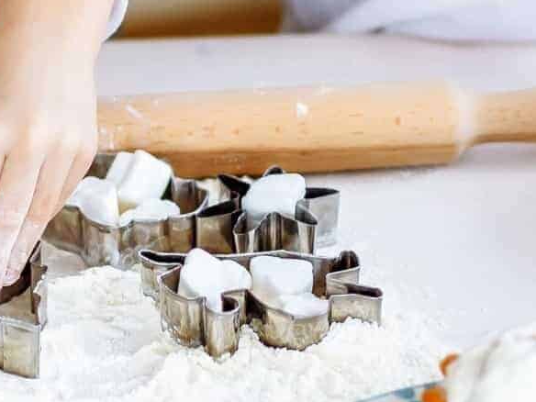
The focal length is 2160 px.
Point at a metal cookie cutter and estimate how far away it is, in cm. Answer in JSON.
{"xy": [251, 307], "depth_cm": 87.2}
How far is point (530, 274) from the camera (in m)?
0.94
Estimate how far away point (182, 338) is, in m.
0.87
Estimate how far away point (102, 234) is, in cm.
94.0
